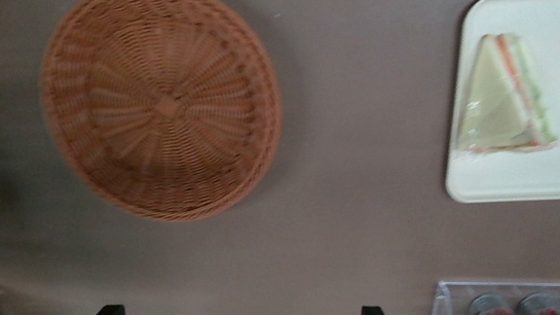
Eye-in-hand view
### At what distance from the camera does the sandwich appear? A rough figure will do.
51cm

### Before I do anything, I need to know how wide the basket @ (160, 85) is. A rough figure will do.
29cm

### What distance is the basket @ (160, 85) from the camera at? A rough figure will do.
51cm

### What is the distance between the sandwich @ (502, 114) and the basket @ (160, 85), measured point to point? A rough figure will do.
44cm

